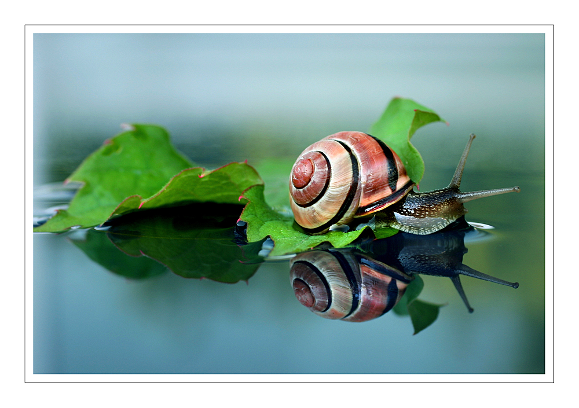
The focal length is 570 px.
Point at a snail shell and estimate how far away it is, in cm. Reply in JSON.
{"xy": [345, 180], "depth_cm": 9.7}
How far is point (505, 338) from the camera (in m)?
0.073
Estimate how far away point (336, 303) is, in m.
0.076
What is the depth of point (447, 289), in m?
0.079
